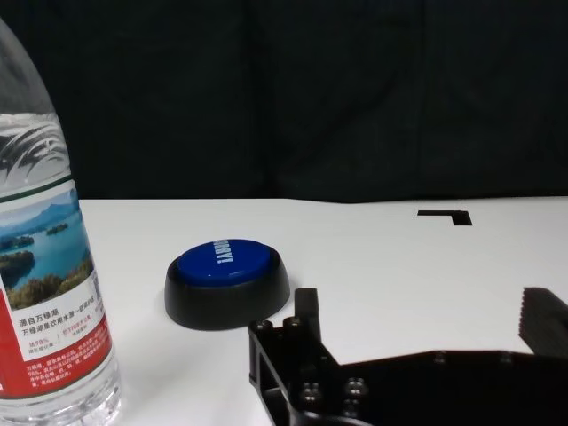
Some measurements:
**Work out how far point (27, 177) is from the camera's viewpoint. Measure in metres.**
Roughly 0.21 m.

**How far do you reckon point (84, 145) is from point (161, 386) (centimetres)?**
I'd say 40 cm.

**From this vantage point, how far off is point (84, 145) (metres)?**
The camera is 0.62 m from point (84, 145).

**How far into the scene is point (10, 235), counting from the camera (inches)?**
That's 8 in.

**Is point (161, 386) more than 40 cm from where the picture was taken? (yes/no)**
no

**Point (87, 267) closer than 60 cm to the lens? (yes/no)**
yes

